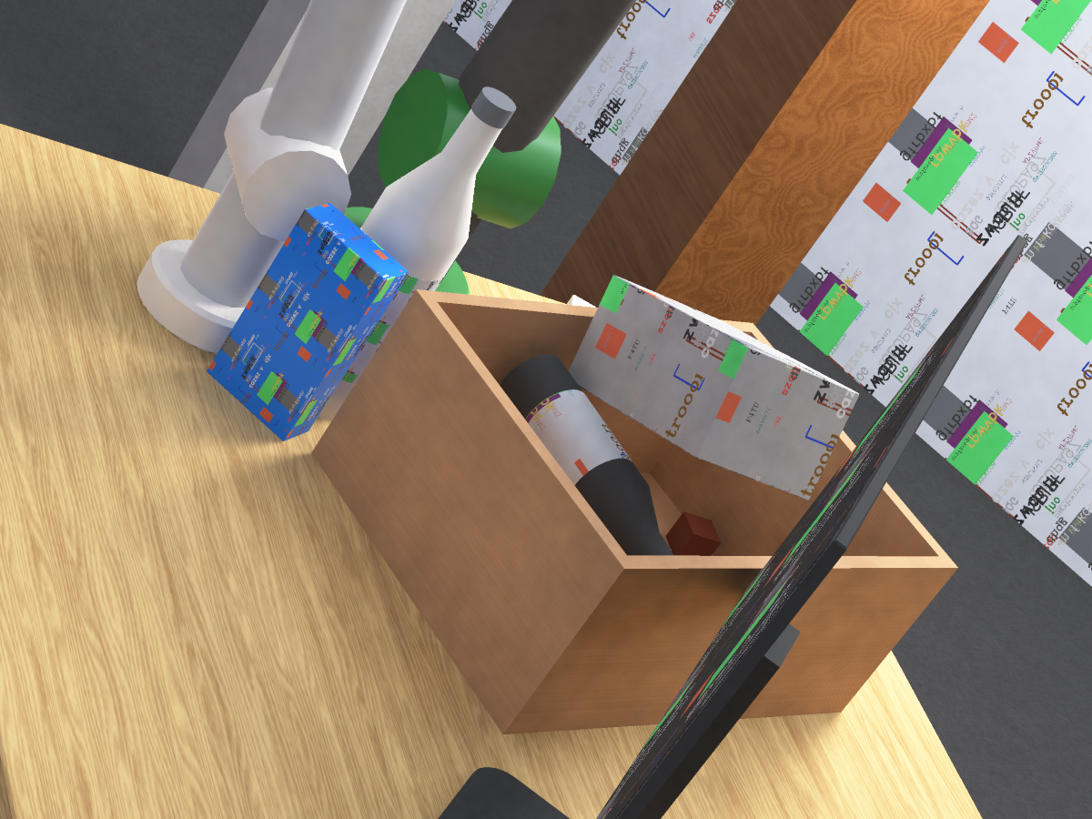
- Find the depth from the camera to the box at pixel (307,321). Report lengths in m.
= 2.06
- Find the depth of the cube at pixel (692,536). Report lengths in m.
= 2.27
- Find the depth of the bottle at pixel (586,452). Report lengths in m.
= 2.07
